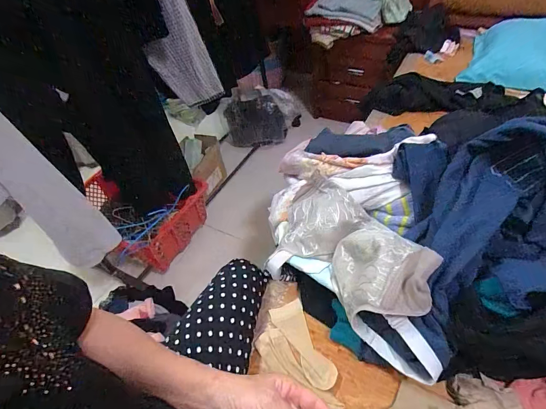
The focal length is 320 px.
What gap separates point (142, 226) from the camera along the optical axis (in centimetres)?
101.7

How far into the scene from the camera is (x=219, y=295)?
590 mm

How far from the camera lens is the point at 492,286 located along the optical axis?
459 mm

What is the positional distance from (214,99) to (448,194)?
0.874 metres

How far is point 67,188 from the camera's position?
719 millimetres

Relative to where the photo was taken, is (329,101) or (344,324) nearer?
(344,324)

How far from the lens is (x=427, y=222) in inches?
20.62

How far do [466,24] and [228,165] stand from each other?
4.308ft

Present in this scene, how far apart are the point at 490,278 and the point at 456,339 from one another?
104mm

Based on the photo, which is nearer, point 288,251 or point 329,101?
point 288,251

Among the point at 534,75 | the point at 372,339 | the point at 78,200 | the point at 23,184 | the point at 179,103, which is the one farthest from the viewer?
the point at 179,103

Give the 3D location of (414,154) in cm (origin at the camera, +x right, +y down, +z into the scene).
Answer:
(25.0, -8.8, 55.7)

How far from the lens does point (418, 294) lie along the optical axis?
1.447 feet

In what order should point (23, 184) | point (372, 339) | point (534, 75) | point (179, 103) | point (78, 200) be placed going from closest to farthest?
1. point (372, 339)
2. point (23, 184)
3. point (78, 200)
4. point (534, 75)
5. point (179, 103)

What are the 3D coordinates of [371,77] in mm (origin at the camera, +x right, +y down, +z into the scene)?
(493, -635, 1576)

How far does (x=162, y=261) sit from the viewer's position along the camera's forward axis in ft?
3.749

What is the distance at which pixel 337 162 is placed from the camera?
0.655 metres

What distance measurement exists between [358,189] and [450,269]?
0.209 meters

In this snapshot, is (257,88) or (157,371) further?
(257,88)

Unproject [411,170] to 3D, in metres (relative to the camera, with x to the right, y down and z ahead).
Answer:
(0.245, -0.060, 0.558)

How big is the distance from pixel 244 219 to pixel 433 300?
97.7cm

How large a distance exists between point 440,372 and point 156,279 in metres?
1.023

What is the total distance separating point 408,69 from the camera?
4.132ft
